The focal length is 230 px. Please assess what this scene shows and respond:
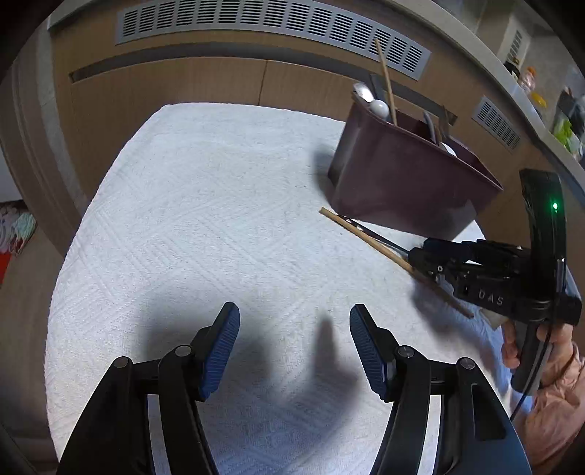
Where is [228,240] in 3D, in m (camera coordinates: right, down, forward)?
(-0.051, -0.005, 0.172)

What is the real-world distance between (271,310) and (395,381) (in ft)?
0.320

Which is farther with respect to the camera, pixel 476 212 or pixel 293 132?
pixel 293 132

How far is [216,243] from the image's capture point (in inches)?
6.60

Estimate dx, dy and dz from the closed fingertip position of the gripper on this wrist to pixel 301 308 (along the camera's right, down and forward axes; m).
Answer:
(0.006, 0.008, 0.023)

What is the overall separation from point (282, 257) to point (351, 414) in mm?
127

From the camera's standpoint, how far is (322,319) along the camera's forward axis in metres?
0.152

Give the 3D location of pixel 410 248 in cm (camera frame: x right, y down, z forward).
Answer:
(12.6, 0.1, 21.9)

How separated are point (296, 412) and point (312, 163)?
0.255 m

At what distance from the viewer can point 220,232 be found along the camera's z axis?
6.85 inches

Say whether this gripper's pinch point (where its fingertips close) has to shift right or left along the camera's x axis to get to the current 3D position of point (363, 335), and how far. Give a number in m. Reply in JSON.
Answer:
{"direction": "right", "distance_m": 0.033}

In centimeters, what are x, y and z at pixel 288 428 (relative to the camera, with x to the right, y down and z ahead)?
(-0.3, 10.9, 10.4)

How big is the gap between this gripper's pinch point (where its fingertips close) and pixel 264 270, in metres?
0.044

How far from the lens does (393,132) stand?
140 millimetres

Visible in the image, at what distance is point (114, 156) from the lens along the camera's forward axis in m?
0.375

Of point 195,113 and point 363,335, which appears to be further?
point 195,113

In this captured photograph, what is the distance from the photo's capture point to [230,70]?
292 millimetres

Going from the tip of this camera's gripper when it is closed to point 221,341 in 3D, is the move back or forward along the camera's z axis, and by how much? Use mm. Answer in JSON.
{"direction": "back", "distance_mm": 44}

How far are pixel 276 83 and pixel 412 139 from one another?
0.304 m

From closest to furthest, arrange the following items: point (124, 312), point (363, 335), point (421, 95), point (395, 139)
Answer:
point (363, 335)
point (124, 312)
point (395, 139)
point (421, 95)

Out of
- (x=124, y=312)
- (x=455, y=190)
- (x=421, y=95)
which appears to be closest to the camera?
(x=124, y=312)

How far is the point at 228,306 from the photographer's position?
110 mm

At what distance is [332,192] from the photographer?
23.8cm

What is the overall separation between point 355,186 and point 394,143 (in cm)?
5.3

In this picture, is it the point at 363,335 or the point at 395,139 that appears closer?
the point at 363,335

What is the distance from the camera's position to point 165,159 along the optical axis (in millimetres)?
210

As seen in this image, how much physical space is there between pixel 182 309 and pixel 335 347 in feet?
0.349
